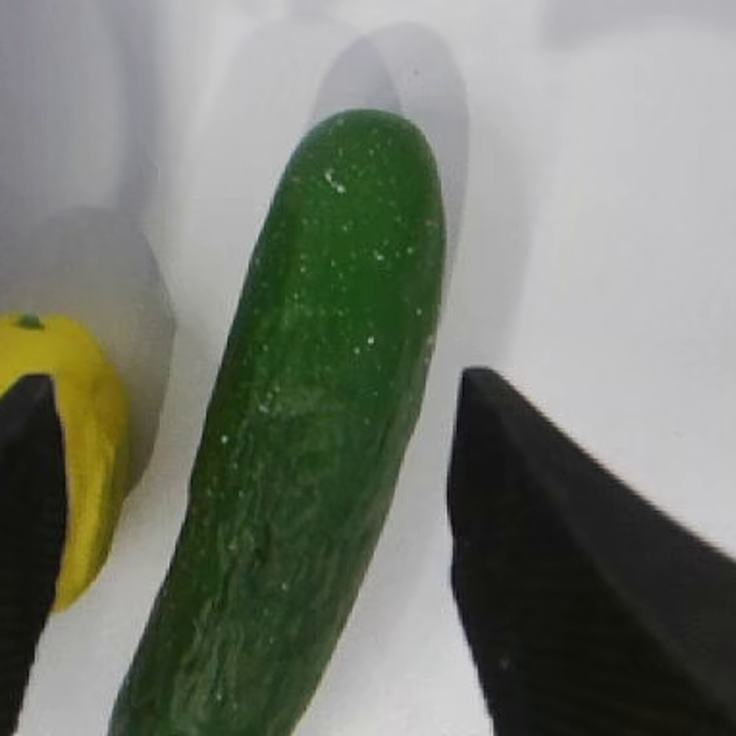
<question>What's the distance from the claw tips to the lemon? Tell me briefly.</question>
<answer>Measured from the fingertips, the lemon is 0.10m away.</answer>
<question>If the gripper moves 0.023m in the direction it points, is it still short of the cucumber, or not? Yes or no?</question>
<answer>yes</answer>
<question>Can you see if the cucumber is left of the fingertips? Yes or no?</question>
<answer>no</answer>
